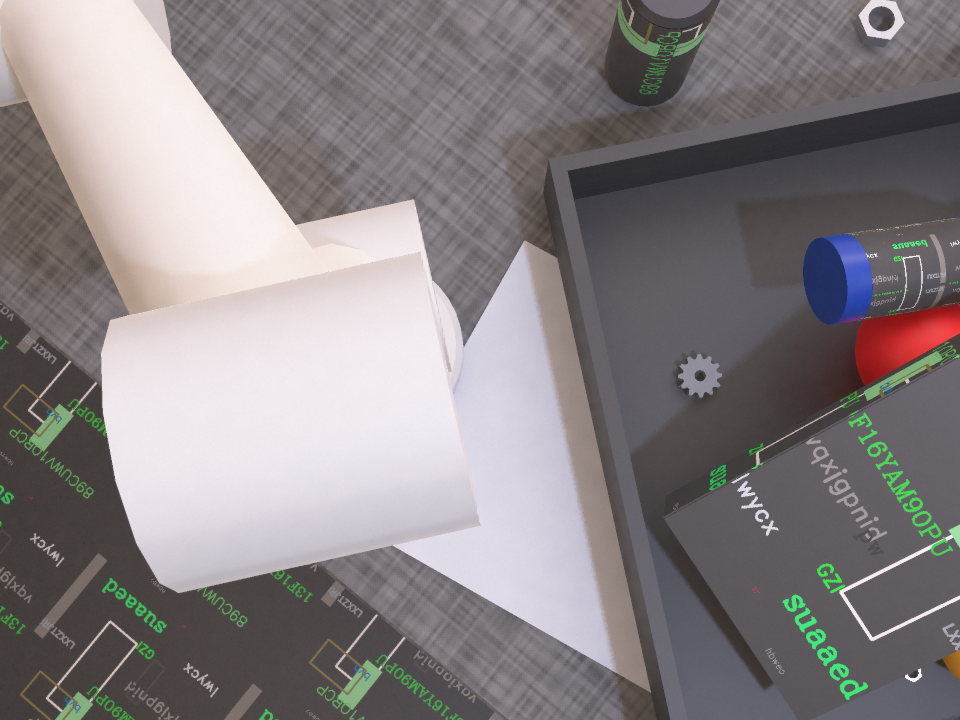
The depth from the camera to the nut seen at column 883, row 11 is 78 centimetres.
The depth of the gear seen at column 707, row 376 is 75 centimetres.
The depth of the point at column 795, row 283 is 76 centimetres.
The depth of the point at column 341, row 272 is 35 centimetres.
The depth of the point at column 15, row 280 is 77 centimetres.
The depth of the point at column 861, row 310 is 66 centimetres.
